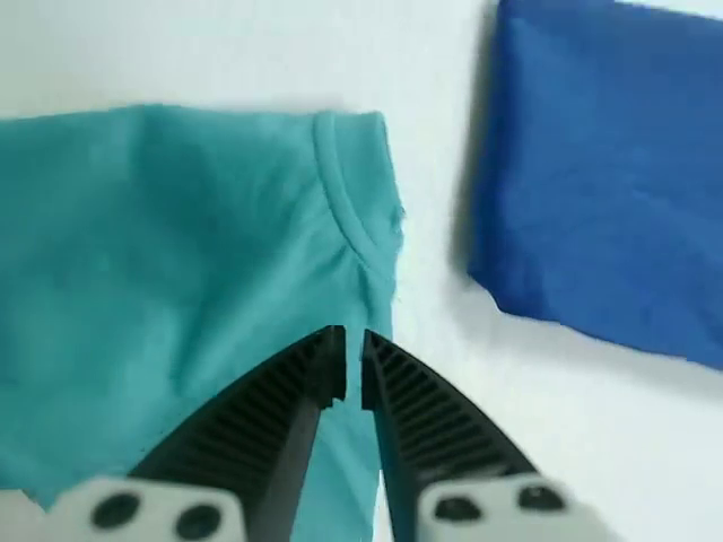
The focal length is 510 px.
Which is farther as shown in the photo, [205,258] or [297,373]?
[205,258]

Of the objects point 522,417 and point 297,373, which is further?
point 522,417

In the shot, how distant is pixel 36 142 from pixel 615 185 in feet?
0.789

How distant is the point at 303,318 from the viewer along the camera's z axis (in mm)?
219

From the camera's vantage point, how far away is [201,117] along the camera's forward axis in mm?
215

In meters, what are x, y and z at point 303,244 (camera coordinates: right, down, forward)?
(-0.030, -0.012, 0.217)

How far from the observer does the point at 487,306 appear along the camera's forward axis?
225mm

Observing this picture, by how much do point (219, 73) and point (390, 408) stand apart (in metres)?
0.175

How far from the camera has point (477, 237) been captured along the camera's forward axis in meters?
0.214

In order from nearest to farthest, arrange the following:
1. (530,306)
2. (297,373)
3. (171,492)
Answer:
1. (171,492)
2. (297,373)
3. (530,306)

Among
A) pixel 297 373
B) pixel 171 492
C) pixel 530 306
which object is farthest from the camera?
pixel 530 306

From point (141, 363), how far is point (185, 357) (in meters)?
0.017

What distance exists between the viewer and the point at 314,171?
22.0 cm

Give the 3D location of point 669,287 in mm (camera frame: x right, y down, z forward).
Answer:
(123, 7, 212)

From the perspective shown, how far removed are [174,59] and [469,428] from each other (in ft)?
0.652

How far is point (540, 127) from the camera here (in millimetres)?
212

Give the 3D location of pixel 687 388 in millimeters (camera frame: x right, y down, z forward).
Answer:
(143, 53, 232)

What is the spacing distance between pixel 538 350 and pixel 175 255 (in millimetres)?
163

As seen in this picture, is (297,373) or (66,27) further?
(66,27)

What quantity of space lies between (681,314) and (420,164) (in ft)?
0.413

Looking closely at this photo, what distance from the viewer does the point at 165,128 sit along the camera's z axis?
213mm

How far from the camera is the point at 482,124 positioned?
229 mm

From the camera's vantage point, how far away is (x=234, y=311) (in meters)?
0.213
